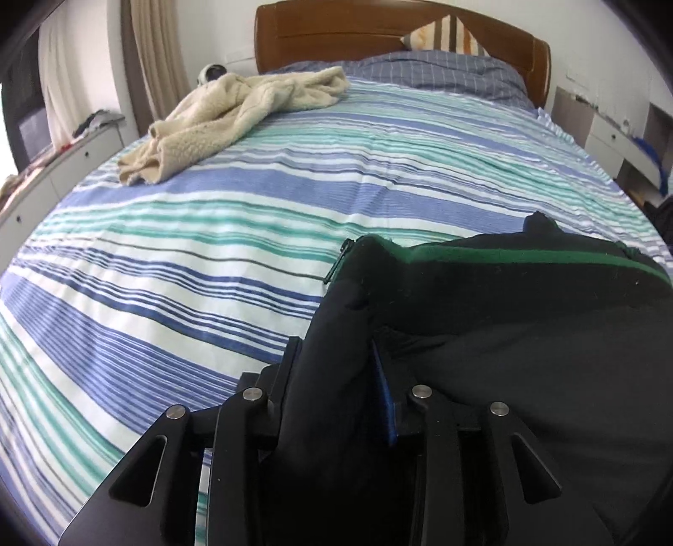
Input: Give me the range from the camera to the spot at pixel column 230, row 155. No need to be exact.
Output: 31 cm
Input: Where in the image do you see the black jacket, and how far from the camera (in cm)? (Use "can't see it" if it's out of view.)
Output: column 504, row 326, 12 cm
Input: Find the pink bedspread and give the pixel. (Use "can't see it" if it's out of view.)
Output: can't see it
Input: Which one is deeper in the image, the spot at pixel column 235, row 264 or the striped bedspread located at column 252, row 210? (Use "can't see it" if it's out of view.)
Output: The striped bedspread located at column 252, row 210
